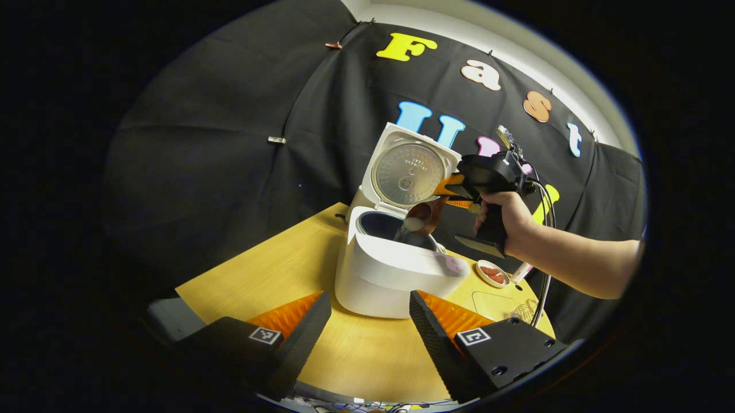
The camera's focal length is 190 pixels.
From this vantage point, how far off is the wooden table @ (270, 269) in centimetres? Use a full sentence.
From the lens, the wooden table @ (270, 269) is about 34.1 centimetres away.
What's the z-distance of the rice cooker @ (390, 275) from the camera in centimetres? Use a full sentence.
In camera coordinates, the rice cooker @ (390, 275) has a depth of 24.9 centimetres.
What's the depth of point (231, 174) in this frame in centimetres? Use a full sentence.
From the viewpoint of this photo, point (231, 174) is 60.1 centimetres away.
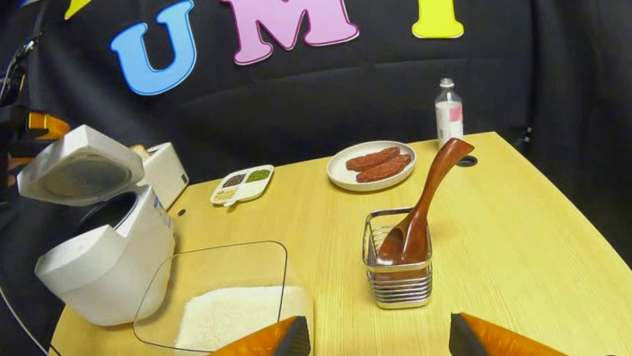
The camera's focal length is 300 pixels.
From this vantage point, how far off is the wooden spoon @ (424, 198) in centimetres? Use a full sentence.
From the lens, the wooden spoon @ (424, 198) is about 31.1 centimetres away.
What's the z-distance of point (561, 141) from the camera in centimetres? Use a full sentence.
In camera coordinates, point (561, 141) has a depth of 66.9 centimetres.
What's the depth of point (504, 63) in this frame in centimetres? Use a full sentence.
From the viewpoint of this photo, point (504, 63) is 70.9 centimetres away.
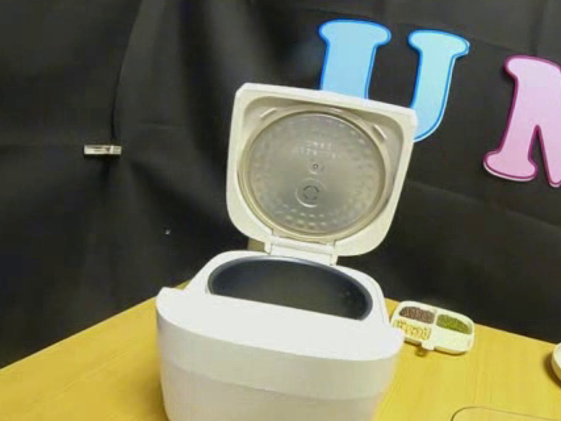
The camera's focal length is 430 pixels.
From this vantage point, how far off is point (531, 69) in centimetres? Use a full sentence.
From the lens, point (531, 69) is about 72.2 centimetres away.
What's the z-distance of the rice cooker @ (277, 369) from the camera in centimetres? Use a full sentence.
In camera coordinates, the rice cooker @ (277, 369) has a depth of 32.3 centimetres.
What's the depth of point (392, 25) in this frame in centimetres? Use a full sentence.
From the viewpoint of this photo, point (392, 25) is 82.7 centimetres away.
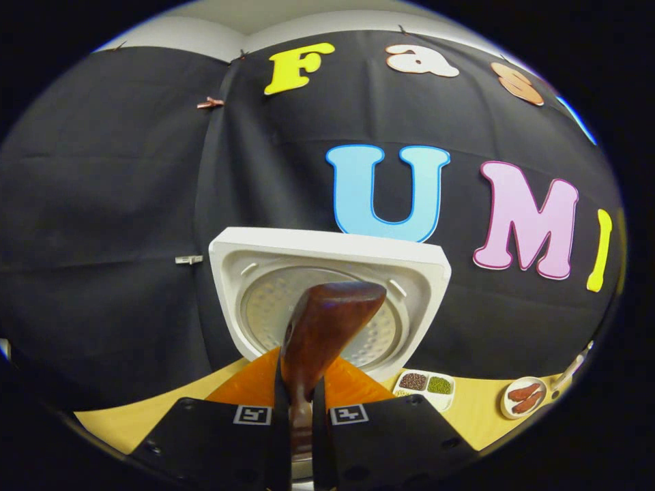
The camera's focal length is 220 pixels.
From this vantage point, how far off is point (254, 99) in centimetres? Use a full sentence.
From the lens, point (254, 99) is about 60.6 centimetres away.
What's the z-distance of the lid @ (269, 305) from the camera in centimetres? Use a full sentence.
In camera coordinates, the lid @ (269, 305) has a depth of 22.8 centimetres.
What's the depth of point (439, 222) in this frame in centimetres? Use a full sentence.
From the viewpoint of this photo, point (439, 222) is 49.6 centimetres away.
